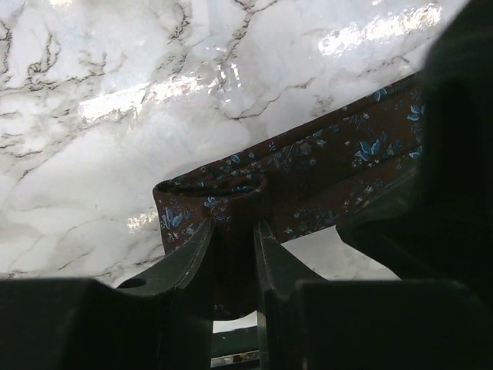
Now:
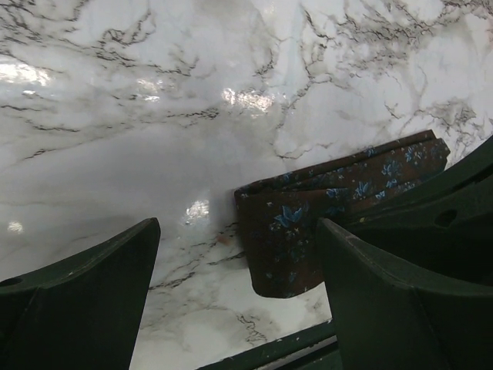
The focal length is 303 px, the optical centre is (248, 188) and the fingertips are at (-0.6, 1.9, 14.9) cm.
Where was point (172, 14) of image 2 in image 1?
[68, 25]
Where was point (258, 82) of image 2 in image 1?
[177, 48]
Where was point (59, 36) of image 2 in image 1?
[4, 87]
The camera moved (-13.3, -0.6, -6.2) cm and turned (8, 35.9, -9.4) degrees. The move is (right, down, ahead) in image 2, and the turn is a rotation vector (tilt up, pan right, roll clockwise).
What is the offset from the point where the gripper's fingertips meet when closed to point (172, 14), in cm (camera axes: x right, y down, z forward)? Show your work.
In image 1: (68, 25)
Lens distortion: small
Without the rotation = (68, 25) rotated by (-8, -35.9, 9.4) degrees = (-298, -116)
Parallax in x = -298 − 172 = -470 px
Pixels from centre = -298 − 248 = -546 px
Depth = (focal length × move right − pixels from centre × move ahead) ÷ parallax = (303 × (-13.3) − (-546) × (-6.2)) ÷ (-470) = (-4029.9 − 3385.2) ÷ (-470) = -7415.1 ÷ (-470) = 15.8 cm
Right of the camera = (x − centre x) × depth ÷ focal length = (172 − 248) × 15.8 ÷ 303 = -4.0 cm
Down from the camera = (y − centre y) × depth ÷ focal length = (14 − 188) × 15.8 ÷ 303 = -9.1 cm
From the fingertips = (right, down, depth) − fingertips = (-4.0, -9.1, 15.8) − (-0.6, 1.9, 14.9) = (-3.4, -11.0, 0.9) cm
Between the fingers? no
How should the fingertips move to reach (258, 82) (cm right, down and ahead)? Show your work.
In image 1: (177, 48)
Lens distortion: small
Without the rotation = (177, 48) rotated by (-8, -35.9, 9.4) degrees = (-46, 20)
Parallax in x = -46 − 258 = -304 px
Pixels from centre = -46 − 248 = -294 px
Depth = (focal length × move right − pixels from centre × move ahead) ÷ parallax = (303 × (-13.3) − (-294) × (-6.2)) ÷ (-304) = (-4029.9 − 1822.8) ÷ (-304) = -5852.7 ÷ (-304) = 19.3 cm
Right of the camera = (x − centre x) × depth ÷ focal length = (258 − 248) × 19.3 ÷ 303 = 0.6 cm
Down from the camera = (y − centre y) × depth ÷ focal length = (82 − 188) × 19.3 ÷ 303 = -6.8 cm
From the fingertips = (right, down, depth) − fingertips = (0.6, -6.8, 19.3) − (-0.6, 1.9, 14.9) = (1.2, -8.7, 4.4) cm
Between the fingers? no
